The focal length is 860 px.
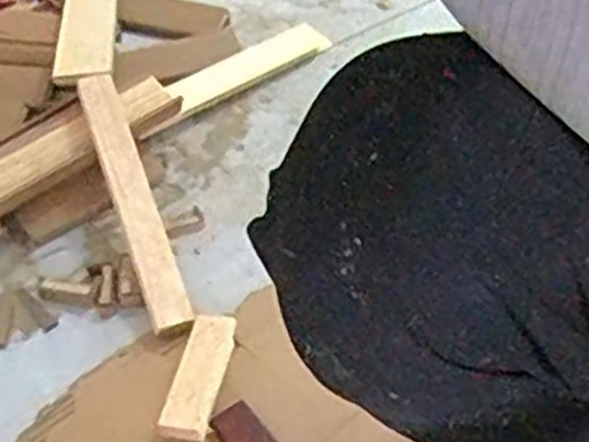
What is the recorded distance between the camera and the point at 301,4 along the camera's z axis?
103.9 centimetres

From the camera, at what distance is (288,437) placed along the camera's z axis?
2.025 ft

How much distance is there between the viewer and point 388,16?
1.028 meters

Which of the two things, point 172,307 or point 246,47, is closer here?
point 172,307

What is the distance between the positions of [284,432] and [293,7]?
0.580m

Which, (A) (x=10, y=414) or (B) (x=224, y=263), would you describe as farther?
(B) (x=224, y=263)

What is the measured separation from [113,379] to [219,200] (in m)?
0.216

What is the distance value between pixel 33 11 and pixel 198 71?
9.90 inches

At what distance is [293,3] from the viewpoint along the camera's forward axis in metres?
1.044

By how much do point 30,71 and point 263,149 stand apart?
0.262 meters

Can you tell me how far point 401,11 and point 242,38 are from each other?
0.198 metres

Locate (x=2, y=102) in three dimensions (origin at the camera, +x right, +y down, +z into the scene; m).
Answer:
(-0.301, -0.122, 0.873)

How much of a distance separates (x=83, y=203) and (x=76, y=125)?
2.85 inches

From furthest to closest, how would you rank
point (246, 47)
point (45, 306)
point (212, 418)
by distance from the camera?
point (246, 47) > point (45, 306) > point (212, 418)

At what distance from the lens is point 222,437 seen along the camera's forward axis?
0.622 m

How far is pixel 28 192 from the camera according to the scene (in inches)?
29.94

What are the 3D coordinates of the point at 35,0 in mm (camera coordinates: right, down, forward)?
(-315, -267, 1044)

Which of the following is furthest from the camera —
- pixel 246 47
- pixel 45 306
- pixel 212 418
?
pixel 246 47

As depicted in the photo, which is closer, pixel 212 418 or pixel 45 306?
pixel 212 418

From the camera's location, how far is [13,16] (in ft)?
3.273

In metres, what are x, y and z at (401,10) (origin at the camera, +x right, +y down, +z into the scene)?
(0.123, -0.245, 1.033)

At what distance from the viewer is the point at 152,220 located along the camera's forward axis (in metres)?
0.725

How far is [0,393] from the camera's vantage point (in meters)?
0.651
